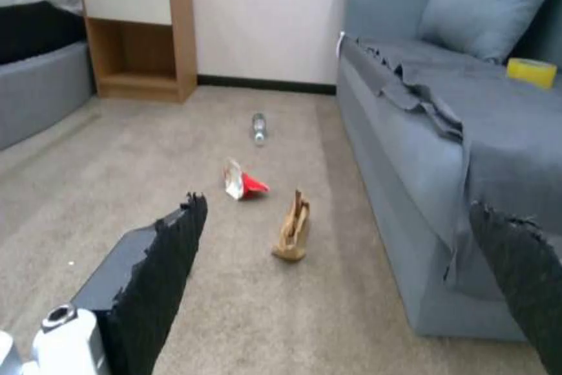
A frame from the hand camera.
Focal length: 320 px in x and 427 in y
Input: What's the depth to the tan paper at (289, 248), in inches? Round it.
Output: 30in
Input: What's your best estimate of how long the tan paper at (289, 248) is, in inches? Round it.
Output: 6in
